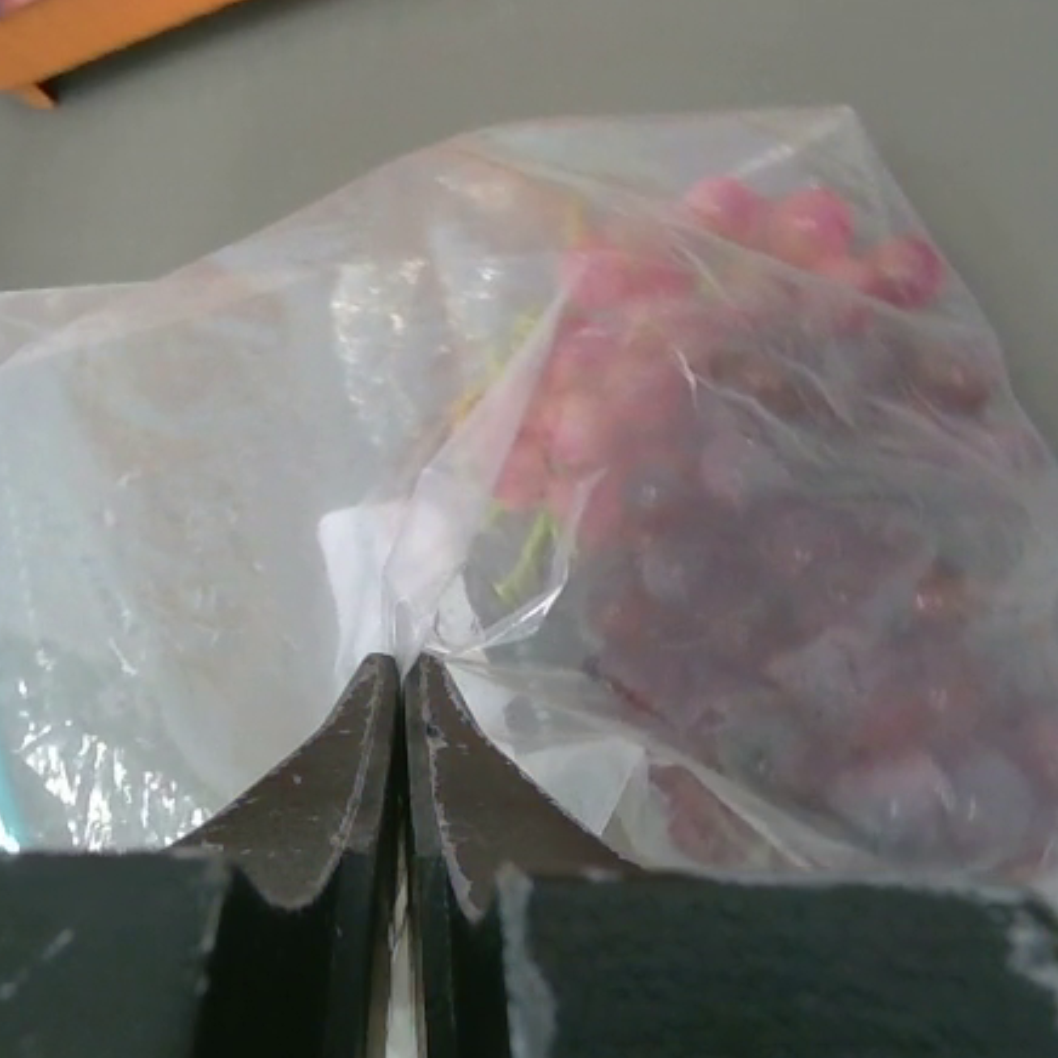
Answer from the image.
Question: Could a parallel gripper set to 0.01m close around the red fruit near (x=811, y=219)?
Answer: Nope.

